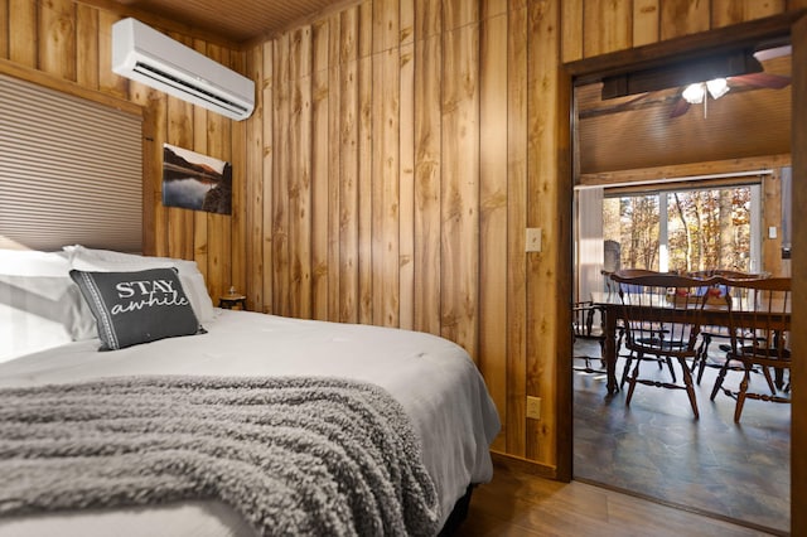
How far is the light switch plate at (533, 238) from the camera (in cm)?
203.1
